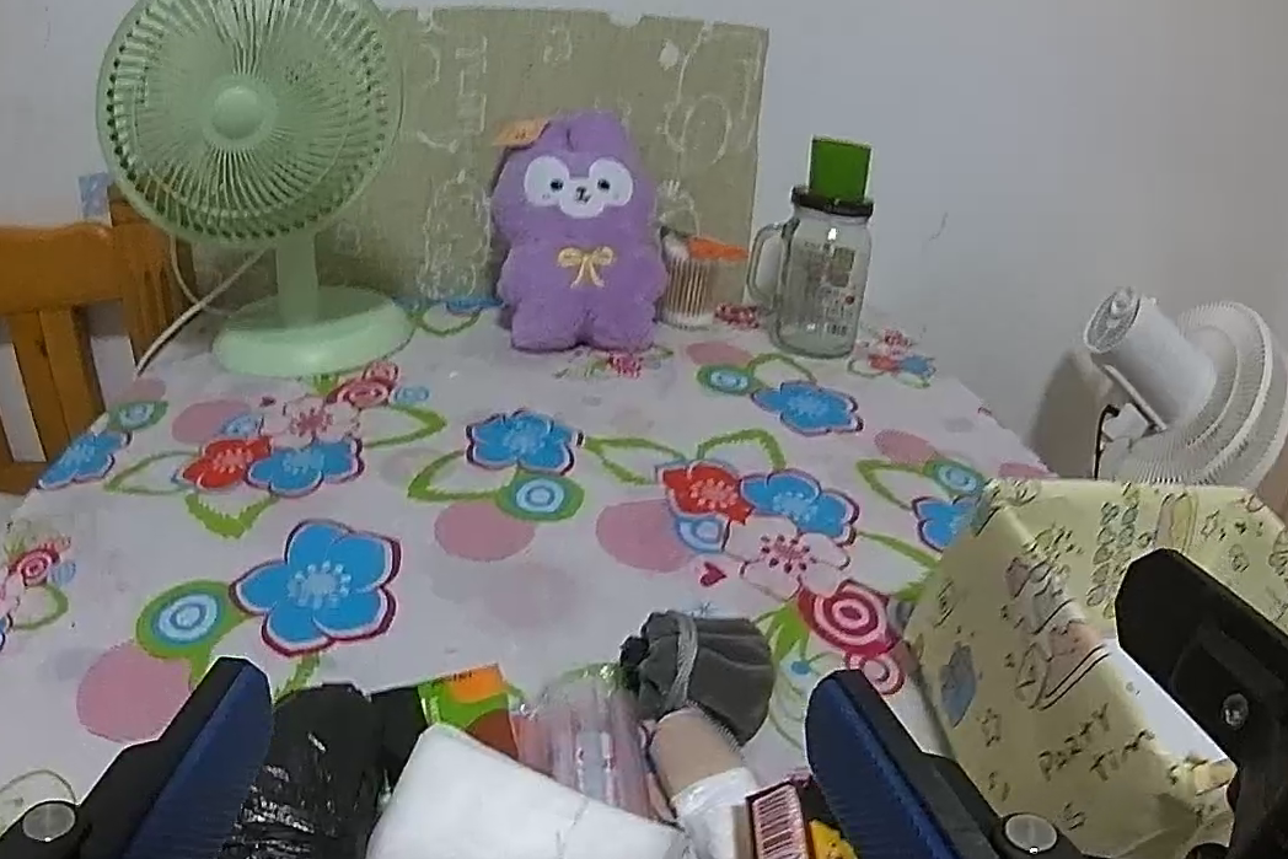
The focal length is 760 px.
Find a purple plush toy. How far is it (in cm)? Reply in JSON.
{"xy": [581, 230], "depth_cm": 58.2}
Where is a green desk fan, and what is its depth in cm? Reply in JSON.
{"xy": [256, 155], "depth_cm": 43.6}
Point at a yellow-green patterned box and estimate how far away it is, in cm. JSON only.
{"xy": [1056, 685], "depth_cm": 19.0}
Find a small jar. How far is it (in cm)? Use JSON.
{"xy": [691, 280], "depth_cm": 64.2}
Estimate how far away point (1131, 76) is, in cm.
59.3
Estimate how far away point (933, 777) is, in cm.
7.9
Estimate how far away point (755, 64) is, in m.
0.62
